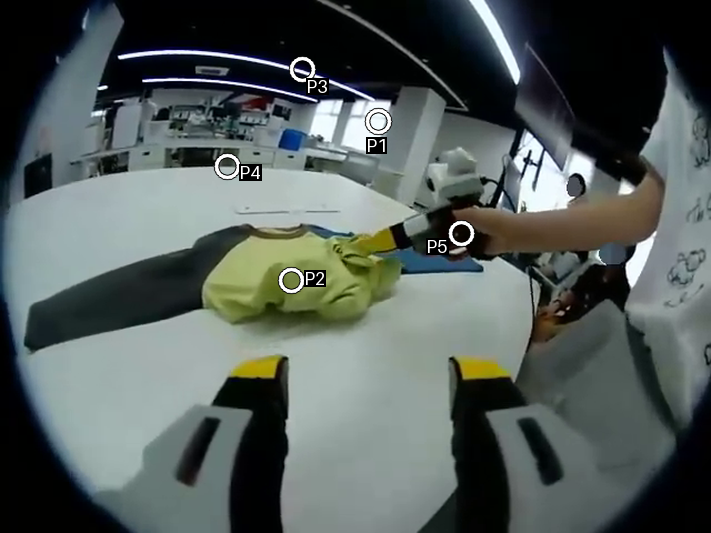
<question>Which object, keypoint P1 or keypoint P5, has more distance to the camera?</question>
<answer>Keypoint P1</answer>
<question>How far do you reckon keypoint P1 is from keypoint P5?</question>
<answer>About 6.11 m</answer>
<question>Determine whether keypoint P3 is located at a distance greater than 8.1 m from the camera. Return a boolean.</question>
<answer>False</answer>
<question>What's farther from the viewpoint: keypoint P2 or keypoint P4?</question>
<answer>Keypoint P4</answer>
